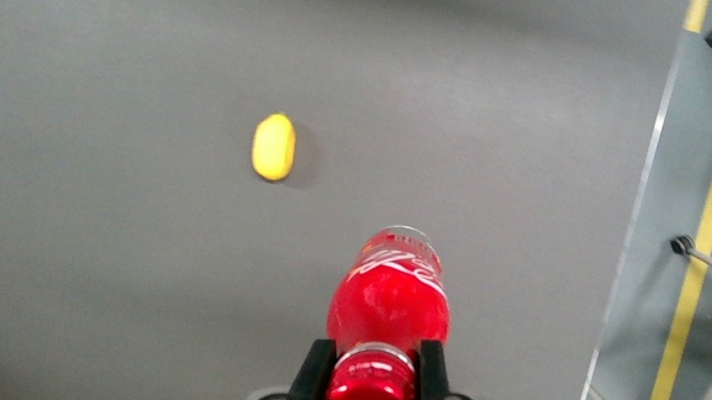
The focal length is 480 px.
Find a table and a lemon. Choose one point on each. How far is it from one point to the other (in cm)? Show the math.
Table: pixel (149, 57), depth: about 64.5 cm
Lemon: pixel (274, 146), depth: about 60.8 cm
Offset across the image: about 22.1 cm
Depth offset = 64.5 - 60.8 = 3.7 cm
Straight-line distance = sqrt(offset across the image^2 + depth offset^2) = sqrt(22.1^2 + 3.7^2) = 22.4 cm
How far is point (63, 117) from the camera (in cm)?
65.1
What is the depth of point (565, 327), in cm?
67.5
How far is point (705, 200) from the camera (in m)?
1.46
